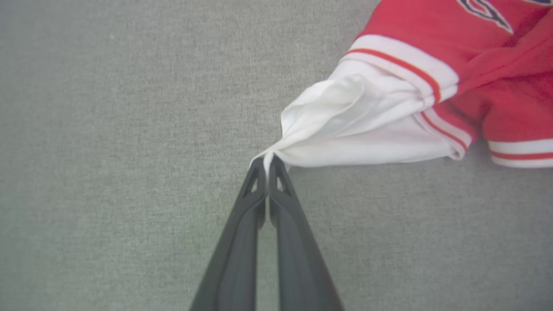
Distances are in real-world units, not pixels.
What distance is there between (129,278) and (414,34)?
23.2 cm

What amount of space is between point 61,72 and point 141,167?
12.3 cm

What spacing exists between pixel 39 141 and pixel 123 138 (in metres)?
0.076

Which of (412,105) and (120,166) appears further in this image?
(120,166)

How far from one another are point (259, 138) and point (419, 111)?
101 mm

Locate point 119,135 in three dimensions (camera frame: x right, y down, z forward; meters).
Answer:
(-0.113, -0.010, 0.151)

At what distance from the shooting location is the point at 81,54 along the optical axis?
0.175m

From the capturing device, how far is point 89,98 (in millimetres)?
161

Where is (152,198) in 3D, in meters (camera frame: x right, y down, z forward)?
(-0.082, 0.034, 0.141)

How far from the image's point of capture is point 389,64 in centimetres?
11.4

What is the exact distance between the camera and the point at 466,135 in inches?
4.95

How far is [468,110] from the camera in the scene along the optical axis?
0.121 metres

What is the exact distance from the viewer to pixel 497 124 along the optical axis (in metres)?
0.108

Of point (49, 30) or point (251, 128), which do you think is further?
point (49, 30)

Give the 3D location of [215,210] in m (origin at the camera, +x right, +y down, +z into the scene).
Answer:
(-0.038, 0.040, 0.137)

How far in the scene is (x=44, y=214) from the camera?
0.144 m

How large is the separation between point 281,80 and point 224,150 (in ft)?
0.207

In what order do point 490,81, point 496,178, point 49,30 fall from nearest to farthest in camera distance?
point 490,81, point 496,178, point 49,30

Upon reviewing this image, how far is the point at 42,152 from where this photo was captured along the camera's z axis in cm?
15.4

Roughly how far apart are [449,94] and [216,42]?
158mm

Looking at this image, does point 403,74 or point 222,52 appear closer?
point 403,74

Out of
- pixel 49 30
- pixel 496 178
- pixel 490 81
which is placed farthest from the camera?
pixel 49 30

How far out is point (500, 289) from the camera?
120 millimetres
